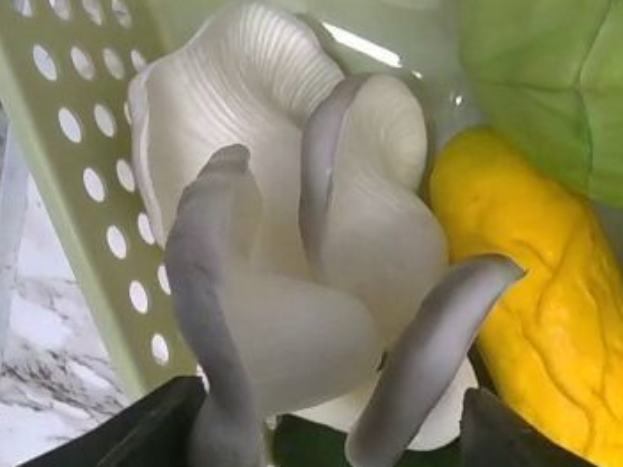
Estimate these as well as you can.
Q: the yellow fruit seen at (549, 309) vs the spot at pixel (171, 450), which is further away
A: the yellow fruit seen at (549, 309)
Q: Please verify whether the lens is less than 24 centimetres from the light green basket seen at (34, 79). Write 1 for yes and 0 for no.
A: 1
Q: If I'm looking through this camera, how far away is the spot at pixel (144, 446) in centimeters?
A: 10.6 centimetres
